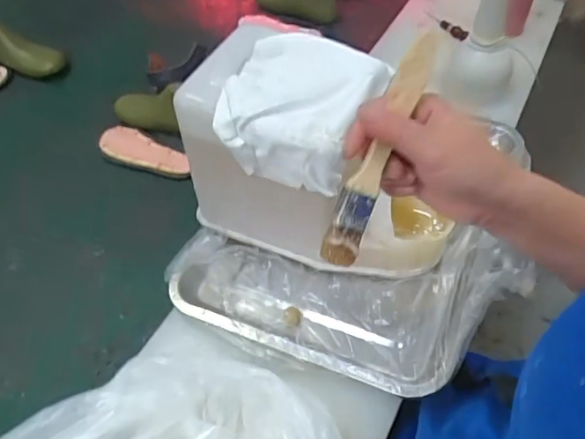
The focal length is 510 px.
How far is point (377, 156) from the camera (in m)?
0.301
